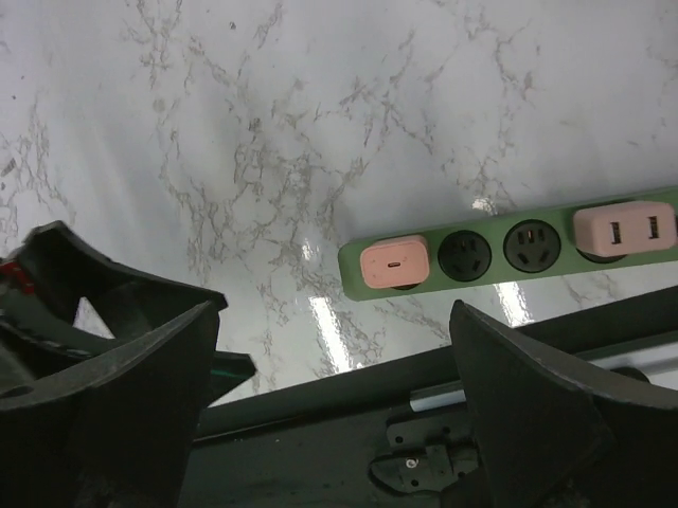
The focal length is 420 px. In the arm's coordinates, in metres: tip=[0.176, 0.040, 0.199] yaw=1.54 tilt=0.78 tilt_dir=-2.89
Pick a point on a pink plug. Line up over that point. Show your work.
Pink plug: at (394, 264)
Going straight down, the gripper lands at: (385, 263)
Error right in the picture ≈ 0.006 m
Error up in the picture ≈ 0.000 m
Picture right, in the arm's axes = (cos(yaw), sin(yaw)) = (cos(1.54), sin(1.54)) = (0.031, 1.000)
Picture up, in the arm's axes = (-sin(yaw), cos(yaw)) = (-1.000, 0.031)
Move = error right × picture right + error up × picture up = 0.006 × (0.031, 1.000) + 0.000 × (-1.000, 0.031) = (0.000, 0.006) m
Target = tip + move = (0.176, 0.040) + (0.000, 0.006) = (0.176, 0.046) m
Length of the move = √(0.000² + 0.006²) = 0.006 m
Lined up to begin with (within 0.02 m)? 0.006 < 0.02, so yes
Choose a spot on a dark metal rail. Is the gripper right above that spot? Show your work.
Dark metal rail: at (318, 407)
Going straight down, the gripper lands at: (385, 263)
Error right in the picture ≈ -0.072 m
Error up in the picture ≈ -0.147 m
Picture right, in the arm's axes = (cos(yaw), sin(yaw)) = (cos(1.54), sin(1.54)) = (0.031, 1.000)
Picture up, in the arm's axes = (-sin(yaw), cos(yaw)) = (-1.000, 0.031)
Move = error right × picture right + error up × picture up = -0.072 × (0.031, 1.000) + (-0.147) × (-1.000, 0.031) = (0.145, -0.077) m
Target = tip + move = (0.176, 0.040) + (0.145, -0.077) = (0.321, -0.037) m
Length of the move = √(0.145² + (-0.077)²) = 0.164 m
Lined up (within 0.02 m)? 0.164 ≥ 0.02, so no
